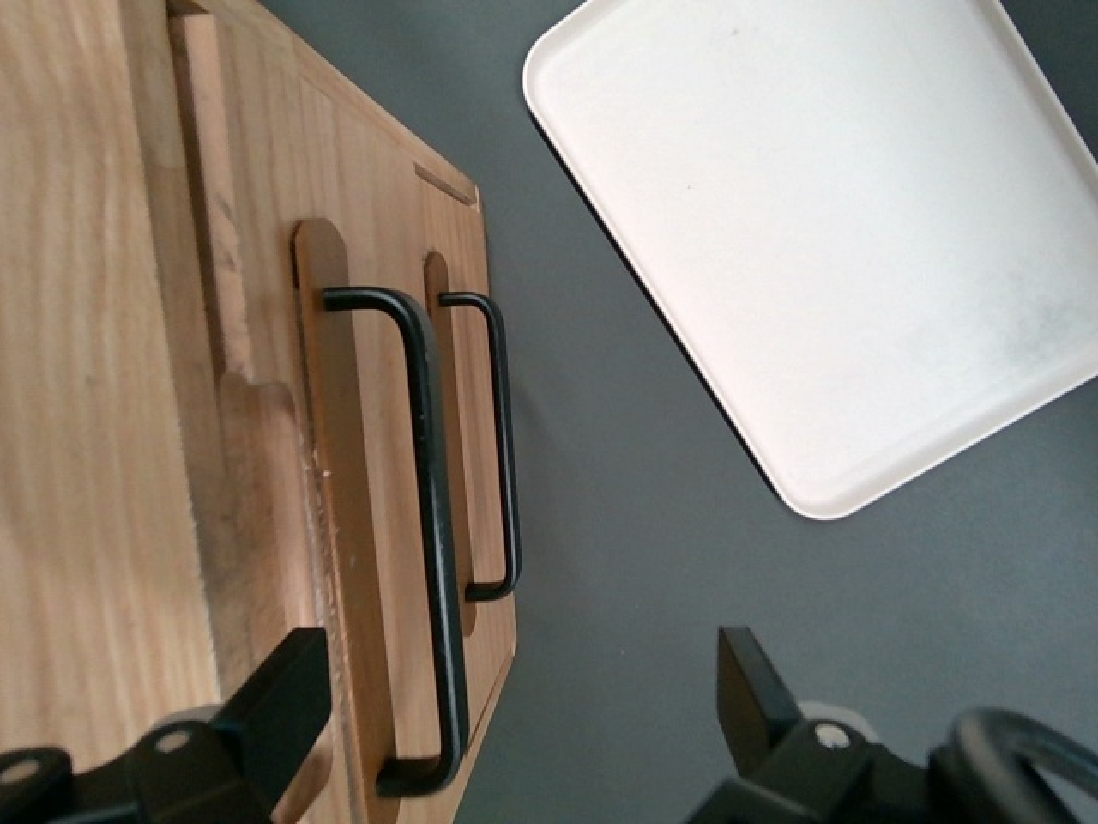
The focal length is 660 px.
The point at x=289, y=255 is 28.7 centimeters above the work surface.
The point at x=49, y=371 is 33.4 centimeters above the work surface.
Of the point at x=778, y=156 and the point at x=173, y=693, the point at x=173, y=693 is higher.
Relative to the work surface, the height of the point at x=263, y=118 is 29.1 centimeters.
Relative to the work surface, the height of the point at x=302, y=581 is 29.9 centimeters.
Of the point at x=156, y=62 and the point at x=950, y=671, the point at x=156, y=62 is higher.
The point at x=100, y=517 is 33.4 centimeters above the work surface.
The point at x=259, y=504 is 30.9 centimeters above the work surface.
